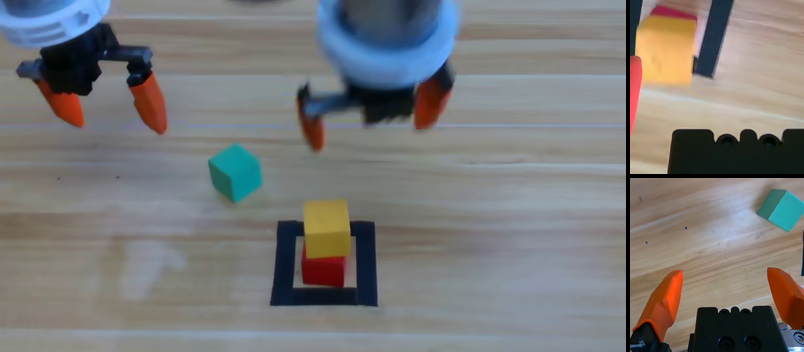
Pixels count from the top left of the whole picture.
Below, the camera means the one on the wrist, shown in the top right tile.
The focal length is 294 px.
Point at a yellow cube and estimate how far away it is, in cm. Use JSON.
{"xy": [666, 58], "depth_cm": 20.5}
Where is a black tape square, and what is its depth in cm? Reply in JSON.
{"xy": [722, 21], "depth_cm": 27.9}
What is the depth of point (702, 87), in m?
0.303
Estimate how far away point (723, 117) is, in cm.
31.7
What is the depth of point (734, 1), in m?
0.273
